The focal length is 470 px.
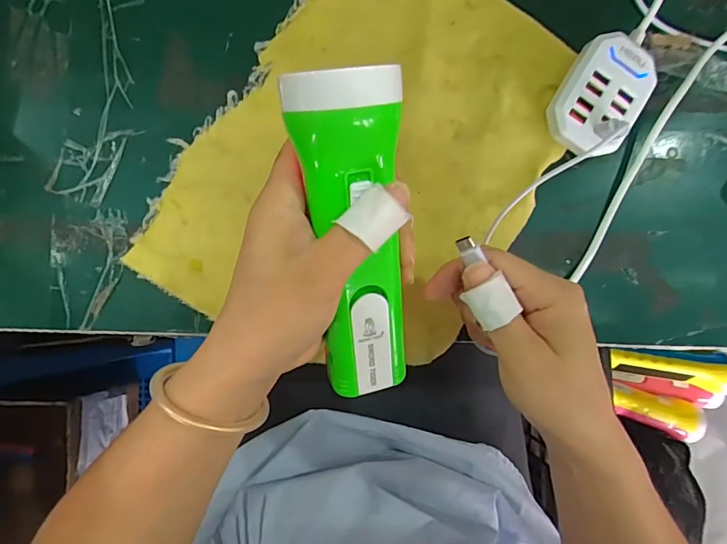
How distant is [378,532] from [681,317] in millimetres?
271

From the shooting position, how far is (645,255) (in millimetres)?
326

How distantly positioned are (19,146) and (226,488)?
1.010ft

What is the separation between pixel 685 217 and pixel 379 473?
0.302 metres

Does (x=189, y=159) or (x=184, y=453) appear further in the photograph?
(x=189, y=159)

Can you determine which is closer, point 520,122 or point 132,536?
point 132,536

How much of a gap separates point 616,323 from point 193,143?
314 millimetres

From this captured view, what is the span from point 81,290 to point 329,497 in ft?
0.788

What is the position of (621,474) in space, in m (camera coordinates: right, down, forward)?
(0.142, 0.112, 0.258)

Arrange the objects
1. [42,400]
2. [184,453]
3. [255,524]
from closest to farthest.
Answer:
[184,453], [255,524], [42,400]

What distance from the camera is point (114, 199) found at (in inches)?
12.24

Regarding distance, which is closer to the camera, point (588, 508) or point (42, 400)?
point (588, 508)

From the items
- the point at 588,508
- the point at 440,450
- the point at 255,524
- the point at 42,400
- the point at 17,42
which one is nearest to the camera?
the point at 588,508

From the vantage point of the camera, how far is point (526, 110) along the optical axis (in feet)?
1.050

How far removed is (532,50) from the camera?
0.322m

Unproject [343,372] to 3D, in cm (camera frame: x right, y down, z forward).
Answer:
(-1.0, 5.3, 24.6)

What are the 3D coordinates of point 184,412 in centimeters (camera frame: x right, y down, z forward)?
(-8.6, 6.8, 22.5)

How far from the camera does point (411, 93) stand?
32.1 cm

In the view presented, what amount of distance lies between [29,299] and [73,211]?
6.3 cm

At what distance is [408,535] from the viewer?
0.351 m

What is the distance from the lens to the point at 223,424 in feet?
0.780

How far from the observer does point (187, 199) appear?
0.311m

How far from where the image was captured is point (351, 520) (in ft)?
1.209
